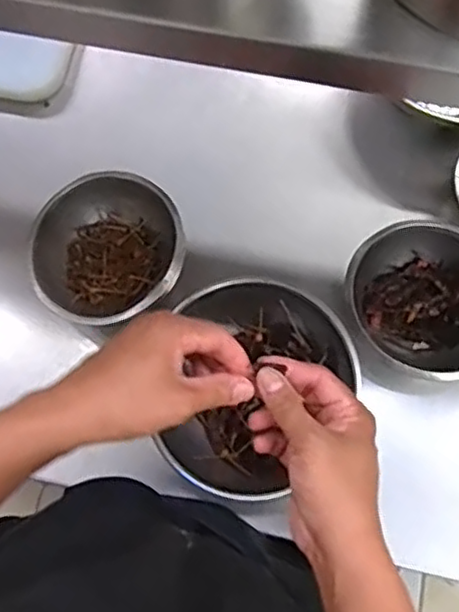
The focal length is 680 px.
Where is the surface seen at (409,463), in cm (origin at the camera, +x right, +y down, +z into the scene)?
(20.1, 17.2, 78.2)

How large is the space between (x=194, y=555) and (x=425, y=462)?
44.4 centimetres

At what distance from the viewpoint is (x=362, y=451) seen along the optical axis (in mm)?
493

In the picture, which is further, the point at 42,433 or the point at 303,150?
the point at 303,150

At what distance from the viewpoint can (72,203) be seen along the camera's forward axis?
27.88 inches

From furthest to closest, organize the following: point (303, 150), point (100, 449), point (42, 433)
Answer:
point (303, 150)
point (100, 449)
point (42, 433)

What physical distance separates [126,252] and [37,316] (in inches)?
4.65

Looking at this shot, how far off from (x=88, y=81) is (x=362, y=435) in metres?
0.523

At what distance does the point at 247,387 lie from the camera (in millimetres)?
514

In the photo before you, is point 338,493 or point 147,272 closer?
point 338,493

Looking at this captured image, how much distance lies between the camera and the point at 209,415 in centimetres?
67.8

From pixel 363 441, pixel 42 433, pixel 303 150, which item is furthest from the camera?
pixel 303 150

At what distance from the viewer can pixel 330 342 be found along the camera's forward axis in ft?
2.138

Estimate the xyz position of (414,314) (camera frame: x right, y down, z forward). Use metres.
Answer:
(0.184, 0.007, 0.678)

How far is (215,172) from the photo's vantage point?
2.505ft

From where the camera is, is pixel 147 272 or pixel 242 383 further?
pixel 147 272

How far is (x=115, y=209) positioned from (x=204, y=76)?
0.187 m

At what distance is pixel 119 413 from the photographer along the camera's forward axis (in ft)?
1.512

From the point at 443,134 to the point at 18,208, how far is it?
480 millimetres

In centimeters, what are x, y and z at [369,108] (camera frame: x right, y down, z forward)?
(15.8, -22.3, 74.0)

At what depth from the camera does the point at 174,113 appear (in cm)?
75.7

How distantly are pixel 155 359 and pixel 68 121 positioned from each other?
41.6cm

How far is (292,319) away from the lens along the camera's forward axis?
25.99 inches
